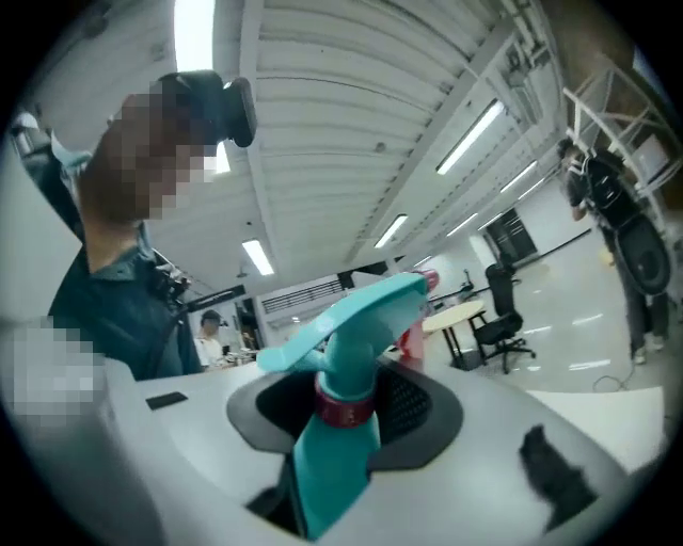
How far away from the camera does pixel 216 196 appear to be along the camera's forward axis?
1.379m

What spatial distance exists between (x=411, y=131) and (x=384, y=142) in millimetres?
363

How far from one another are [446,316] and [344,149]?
101.37 inches

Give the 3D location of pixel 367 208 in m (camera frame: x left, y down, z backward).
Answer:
(-0.390, -1.184, -2.748)

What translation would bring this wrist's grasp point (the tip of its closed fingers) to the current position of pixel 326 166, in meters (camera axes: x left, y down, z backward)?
(0.222, -1.303, -1.553)

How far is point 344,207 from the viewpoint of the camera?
98.61 inches

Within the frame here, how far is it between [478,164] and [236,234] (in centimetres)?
451.0

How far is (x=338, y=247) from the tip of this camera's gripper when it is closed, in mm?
3830

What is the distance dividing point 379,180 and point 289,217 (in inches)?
56.30

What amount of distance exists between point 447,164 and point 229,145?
238.8cm

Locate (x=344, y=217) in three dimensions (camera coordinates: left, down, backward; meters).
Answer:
(0.028, -1.024, -2.766)

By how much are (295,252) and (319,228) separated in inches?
32.02

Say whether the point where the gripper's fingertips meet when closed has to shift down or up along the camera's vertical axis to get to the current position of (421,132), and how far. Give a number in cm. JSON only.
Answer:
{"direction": "up", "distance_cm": 179.1}

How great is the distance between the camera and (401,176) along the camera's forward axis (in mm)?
2051

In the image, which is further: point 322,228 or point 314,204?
point 322,228

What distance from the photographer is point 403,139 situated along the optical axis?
1.549 m

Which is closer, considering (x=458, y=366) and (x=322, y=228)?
(x=458, y=366)

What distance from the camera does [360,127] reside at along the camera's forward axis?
4.261ft

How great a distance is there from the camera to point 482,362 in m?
1.586

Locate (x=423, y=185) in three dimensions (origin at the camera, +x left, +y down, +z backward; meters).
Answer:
(-1.408, -1.637, -2.558)

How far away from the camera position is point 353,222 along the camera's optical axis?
303.3 cm

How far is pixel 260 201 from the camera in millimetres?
1525

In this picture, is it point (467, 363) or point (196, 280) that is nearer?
point (467, 363)

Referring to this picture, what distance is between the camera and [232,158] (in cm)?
111.0

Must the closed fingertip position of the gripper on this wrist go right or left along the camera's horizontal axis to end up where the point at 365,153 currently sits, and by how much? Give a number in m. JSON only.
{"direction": "right", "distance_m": 0.239}
